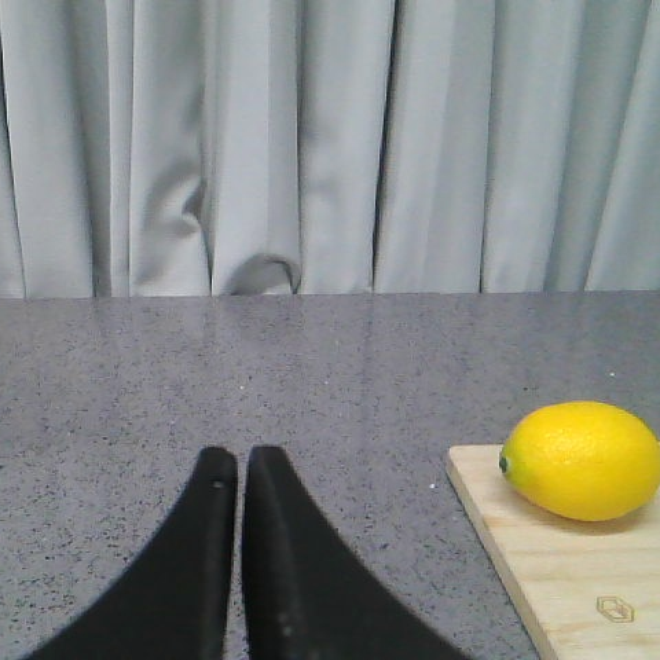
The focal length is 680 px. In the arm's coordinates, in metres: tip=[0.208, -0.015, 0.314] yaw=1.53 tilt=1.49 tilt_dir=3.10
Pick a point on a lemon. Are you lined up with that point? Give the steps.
Lemon: at (585, 461)
Spot straight below the gripper: below the picture
Error right in the picture ≈ 0.190 m
Error up in the picture ≈ 0.201 m
Picture right, in the arm's axes = (cos(yaw), sin(yaw)) = (cos(1.53), sin(1.53)) = (0.041, 0.999)
Picture up, in the arm's axes = (-sin(yaw), cos(yaw)) = (-0.999, 0.041)
Move = error right × picture right + error up × picture up = 0.190 × (0.041, 0.999) + 0.201 × (-0.999, 0.041) = (-0.193, 0.198) m
New position = tip + move = (0.208, -0.015) + (-0.193, 0.198) = (0.015, 0.183) m
Length of the move = √((-0.193)² + 0.198²) = 0.277 m
Lined up (within 0.02 m)? 0.277 ≥ 0.02, so no
